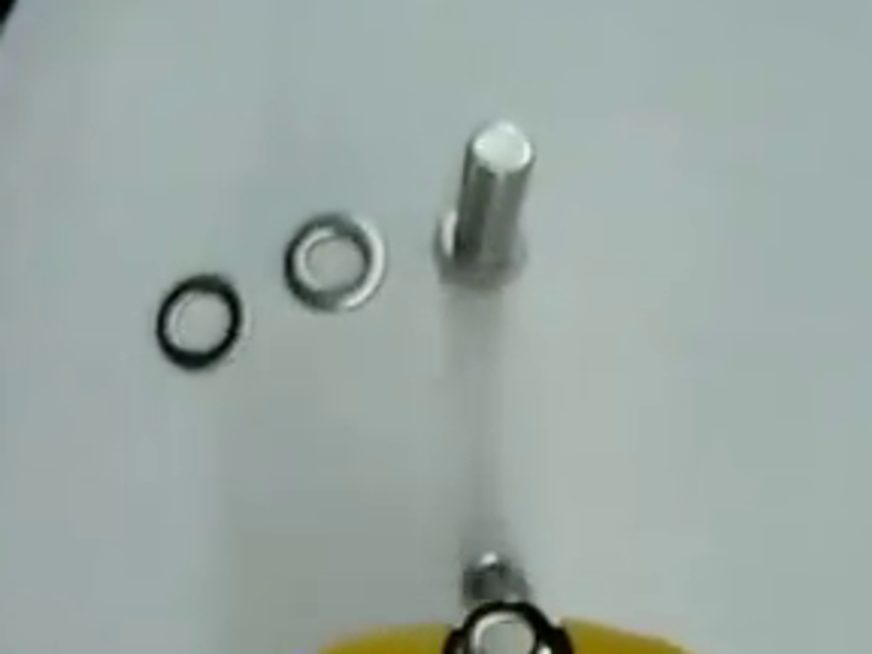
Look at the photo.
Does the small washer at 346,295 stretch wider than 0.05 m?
Nope.
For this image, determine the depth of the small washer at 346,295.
Approximately 0.22 m.
